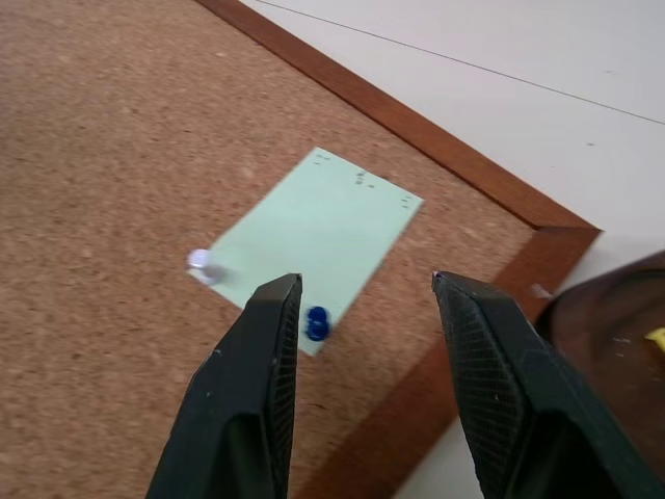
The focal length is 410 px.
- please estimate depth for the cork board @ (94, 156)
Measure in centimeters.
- 15.8 cm
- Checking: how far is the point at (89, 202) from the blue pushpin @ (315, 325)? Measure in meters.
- 0.095 m
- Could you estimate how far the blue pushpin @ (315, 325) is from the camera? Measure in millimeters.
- 116 mm
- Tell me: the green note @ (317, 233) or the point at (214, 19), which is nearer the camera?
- The green note @ (317, 233)
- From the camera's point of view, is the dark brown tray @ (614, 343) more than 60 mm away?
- Yes
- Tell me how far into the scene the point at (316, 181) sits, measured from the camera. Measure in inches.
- 6.2 in
